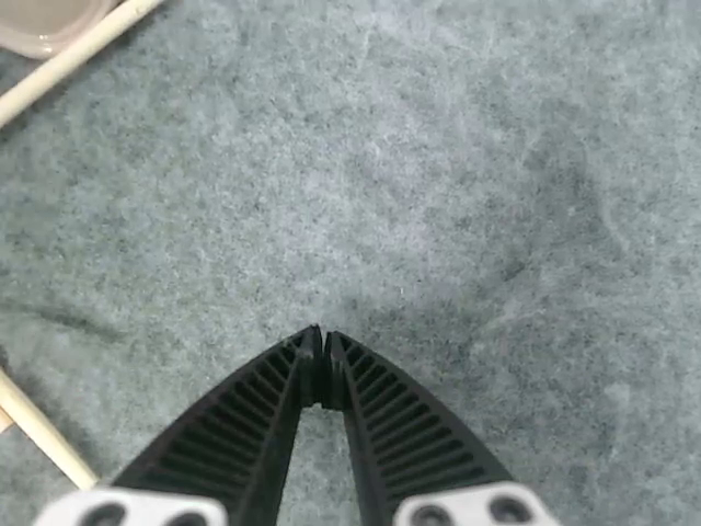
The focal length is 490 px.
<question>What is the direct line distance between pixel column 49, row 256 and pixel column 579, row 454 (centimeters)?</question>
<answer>The 3D distance between pixel column 49, row 256 and pixel column 579, row 454 comes to 16.2cm.</answer>
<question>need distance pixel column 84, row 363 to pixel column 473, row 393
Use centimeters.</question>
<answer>The straight-line distance between pixel column 84, row 363 and pixel column 473, row 393 is 10.9cm.</answer>
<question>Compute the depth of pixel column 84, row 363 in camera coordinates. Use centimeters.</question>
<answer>The distance between the lens and pixel column 84, row 363 is 13.6cm.</answer>
